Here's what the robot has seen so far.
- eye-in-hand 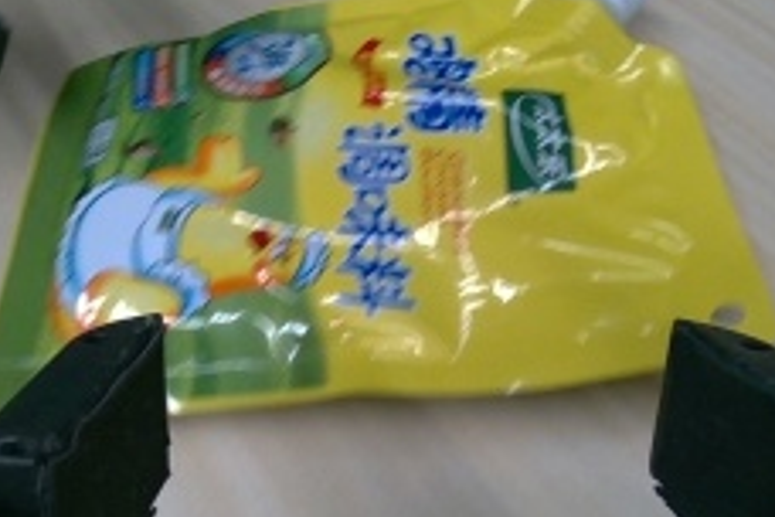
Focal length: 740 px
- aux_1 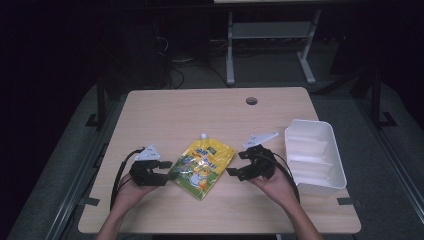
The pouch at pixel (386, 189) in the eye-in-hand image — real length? 20.5 cm
